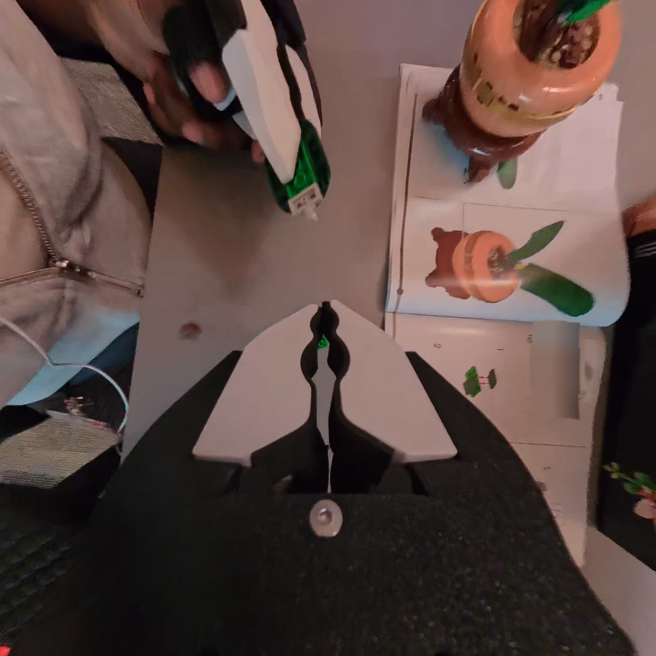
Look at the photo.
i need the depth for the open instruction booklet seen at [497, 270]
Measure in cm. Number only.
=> 20.9
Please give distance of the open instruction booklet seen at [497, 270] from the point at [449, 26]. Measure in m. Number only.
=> 0.200
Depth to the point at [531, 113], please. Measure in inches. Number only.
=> 6.1
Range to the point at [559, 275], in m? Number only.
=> 0.207
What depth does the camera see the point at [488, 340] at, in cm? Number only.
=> 22.0
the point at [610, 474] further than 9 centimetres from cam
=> Yes.
